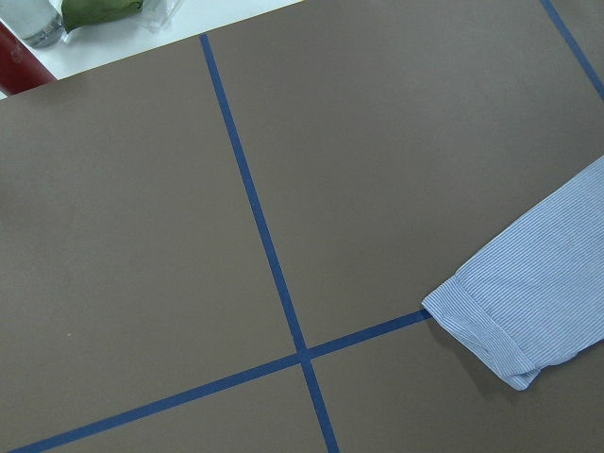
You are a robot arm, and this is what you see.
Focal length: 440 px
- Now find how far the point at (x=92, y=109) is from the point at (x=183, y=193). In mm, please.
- around 159 mm
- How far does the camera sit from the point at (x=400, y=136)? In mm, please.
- around 477 mm
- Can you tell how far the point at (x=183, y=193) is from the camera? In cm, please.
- around 47.5 cm
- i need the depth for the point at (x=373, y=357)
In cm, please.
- around 41.5 cm
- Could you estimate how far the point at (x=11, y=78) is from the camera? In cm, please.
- around 53.7 cm
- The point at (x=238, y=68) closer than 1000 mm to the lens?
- yep
